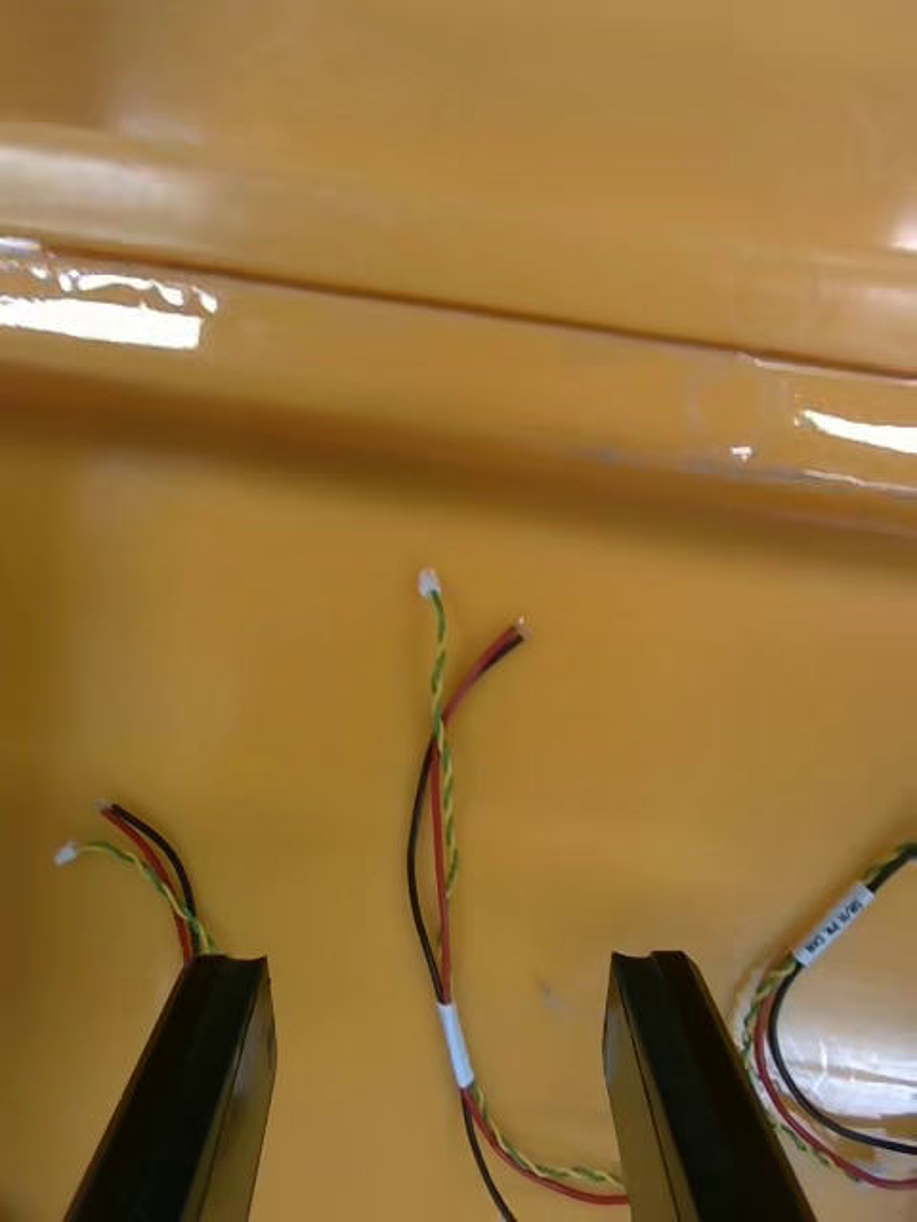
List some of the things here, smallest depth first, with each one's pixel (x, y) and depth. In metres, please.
1. red and black wire: [146, 839]; 0.187 m
2. red and black wire: [767, 1039]; 0.187 m
3. red and black wire: [440, 972]; 0.189 m

